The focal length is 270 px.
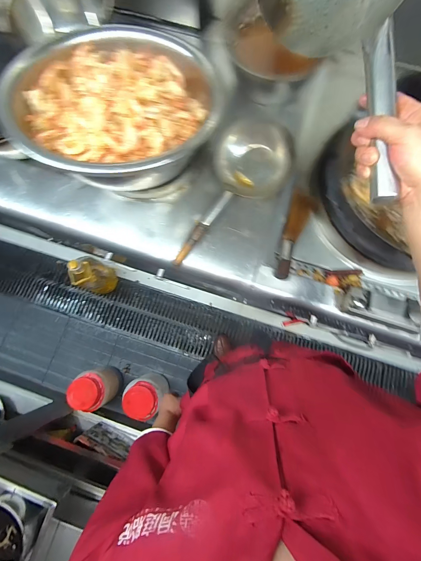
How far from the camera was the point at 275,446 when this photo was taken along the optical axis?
0.262 m

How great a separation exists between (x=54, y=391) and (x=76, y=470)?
1.855 ft

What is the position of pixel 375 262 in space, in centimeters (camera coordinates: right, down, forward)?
(45.4, -4.8, 74.3)

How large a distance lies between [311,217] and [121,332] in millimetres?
1164

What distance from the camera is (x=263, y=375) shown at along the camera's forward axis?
0.386 m

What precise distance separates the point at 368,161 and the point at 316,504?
353mm

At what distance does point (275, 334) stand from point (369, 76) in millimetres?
1304

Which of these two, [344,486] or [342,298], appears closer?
[344,486]

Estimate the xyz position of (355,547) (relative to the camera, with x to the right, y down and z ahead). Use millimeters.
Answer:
(94, 172, 174)

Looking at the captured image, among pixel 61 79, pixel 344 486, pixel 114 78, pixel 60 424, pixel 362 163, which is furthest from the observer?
pixel 60 424

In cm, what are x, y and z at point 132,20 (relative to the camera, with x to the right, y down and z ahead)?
(-23.6, -78.3, 81.5)

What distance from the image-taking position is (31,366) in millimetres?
1524

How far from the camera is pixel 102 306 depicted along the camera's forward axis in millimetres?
1552

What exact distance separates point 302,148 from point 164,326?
110.0 centimetres

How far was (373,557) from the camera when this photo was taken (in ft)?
0.556

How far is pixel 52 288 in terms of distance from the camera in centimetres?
158.7

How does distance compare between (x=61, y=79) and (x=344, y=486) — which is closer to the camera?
(x=344, y=486)

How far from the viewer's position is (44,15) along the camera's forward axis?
30.59 inches

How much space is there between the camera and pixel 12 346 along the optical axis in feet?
5.147

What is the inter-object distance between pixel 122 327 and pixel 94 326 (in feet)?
0.530

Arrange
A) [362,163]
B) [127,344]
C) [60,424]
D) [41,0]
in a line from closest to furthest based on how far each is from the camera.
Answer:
[362,163] < [41,0] < [60,424] < [127,344]

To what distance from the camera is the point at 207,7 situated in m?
0.867
